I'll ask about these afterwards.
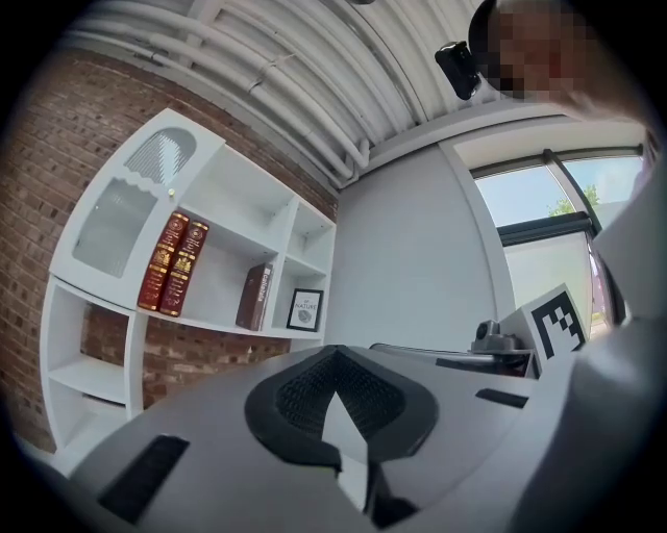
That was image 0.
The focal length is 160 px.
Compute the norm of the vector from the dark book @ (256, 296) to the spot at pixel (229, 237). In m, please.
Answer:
about 0.240 metres
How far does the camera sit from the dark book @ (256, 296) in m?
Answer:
about 0.505 metres
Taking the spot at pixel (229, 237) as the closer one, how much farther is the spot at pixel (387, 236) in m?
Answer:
about 0.517 metres
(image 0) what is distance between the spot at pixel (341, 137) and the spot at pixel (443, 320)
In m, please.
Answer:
about 1.293 metres
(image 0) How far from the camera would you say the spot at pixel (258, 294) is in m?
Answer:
about 0.506 metres
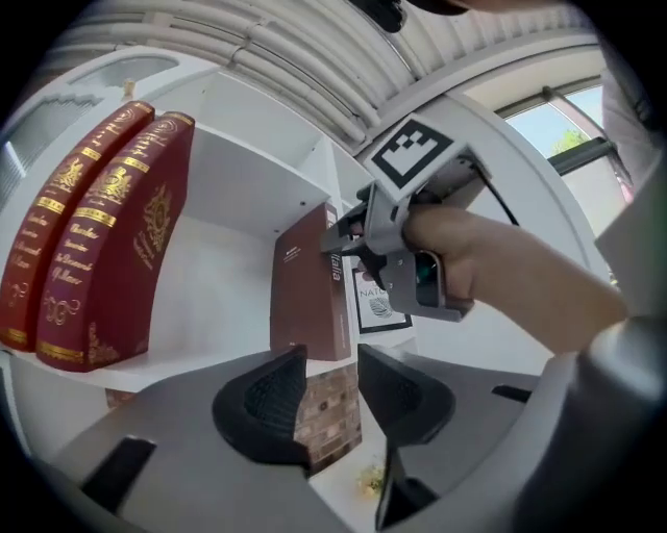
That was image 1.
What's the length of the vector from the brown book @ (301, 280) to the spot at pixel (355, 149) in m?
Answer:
about 1.225 metres
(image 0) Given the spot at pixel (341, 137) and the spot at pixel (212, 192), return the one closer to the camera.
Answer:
the spot at pixel (212, 192)
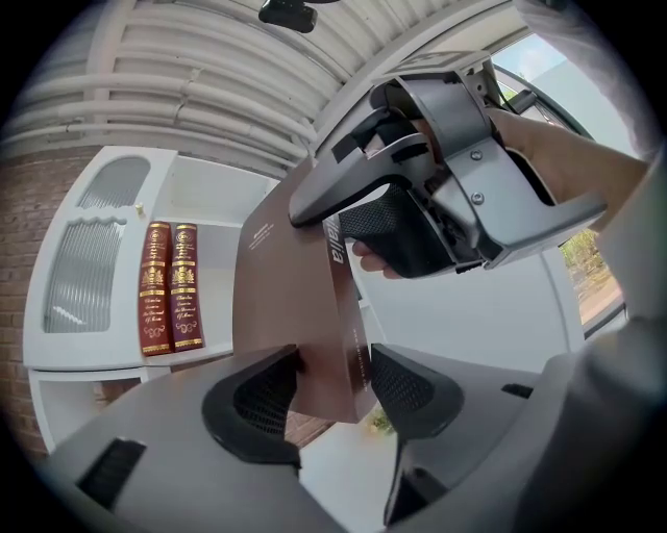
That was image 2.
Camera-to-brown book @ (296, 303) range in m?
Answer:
about 0.115 metres
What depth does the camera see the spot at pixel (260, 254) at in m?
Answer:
about 0.148 metres
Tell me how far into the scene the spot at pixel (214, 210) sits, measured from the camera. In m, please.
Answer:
about 0.613 metres
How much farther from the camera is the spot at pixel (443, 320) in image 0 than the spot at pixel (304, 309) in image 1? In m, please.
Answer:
0.437 metres
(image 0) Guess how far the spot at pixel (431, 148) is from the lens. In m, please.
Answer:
about 1.015 metres
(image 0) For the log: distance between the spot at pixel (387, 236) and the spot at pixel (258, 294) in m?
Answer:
about 0.865 metres
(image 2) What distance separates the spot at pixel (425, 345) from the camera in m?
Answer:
about 0.747 metres
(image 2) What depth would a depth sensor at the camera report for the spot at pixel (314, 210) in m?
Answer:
about 0.101 metres
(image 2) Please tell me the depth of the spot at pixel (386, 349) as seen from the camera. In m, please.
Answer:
about 0.097 metres
